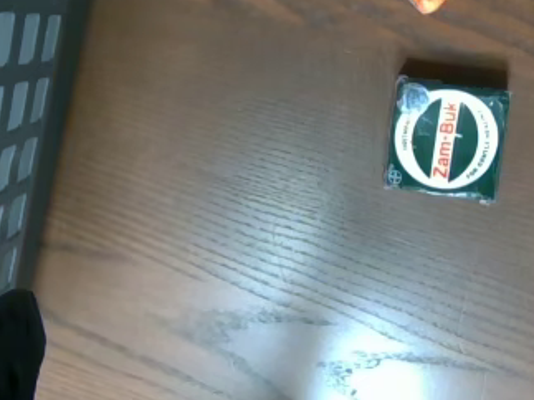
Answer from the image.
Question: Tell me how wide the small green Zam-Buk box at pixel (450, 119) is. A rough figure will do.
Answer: 6 cm

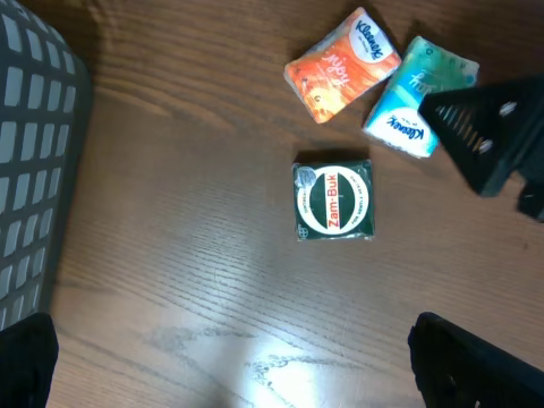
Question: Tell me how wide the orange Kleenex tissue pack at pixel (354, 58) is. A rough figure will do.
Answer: 5 cm

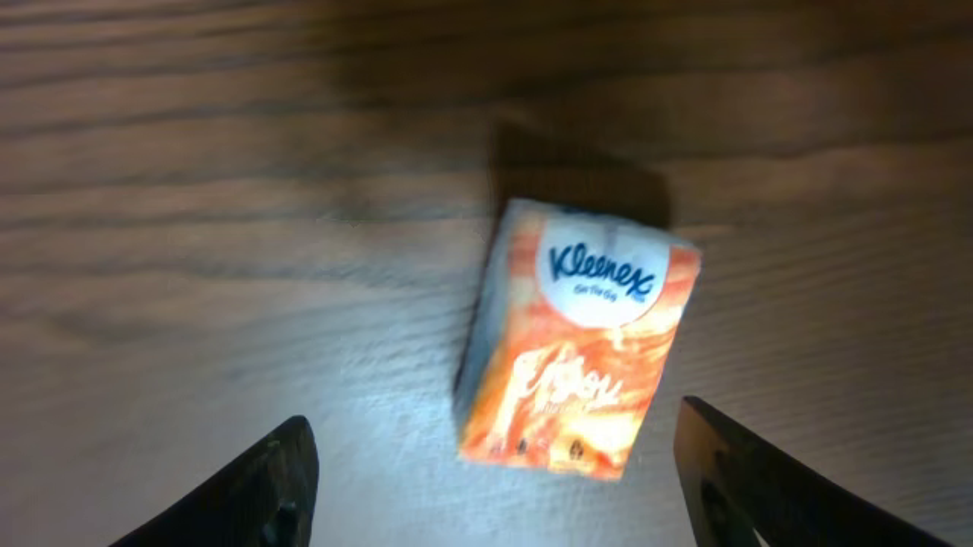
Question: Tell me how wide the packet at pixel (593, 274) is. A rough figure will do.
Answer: 5 cm

